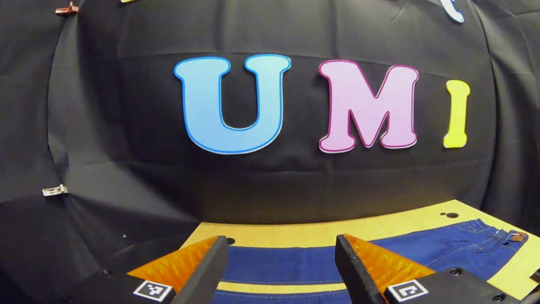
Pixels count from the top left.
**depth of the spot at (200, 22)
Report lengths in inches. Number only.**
22.2

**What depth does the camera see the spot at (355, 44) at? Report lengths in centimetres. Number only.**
59.3

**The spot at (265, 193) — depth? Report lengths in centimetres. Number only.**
73.1

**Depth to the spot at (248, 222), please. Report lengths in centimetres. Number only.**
76.9

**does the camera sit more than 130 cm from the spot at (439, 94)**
no

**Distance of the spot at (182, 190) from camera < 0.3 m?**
no

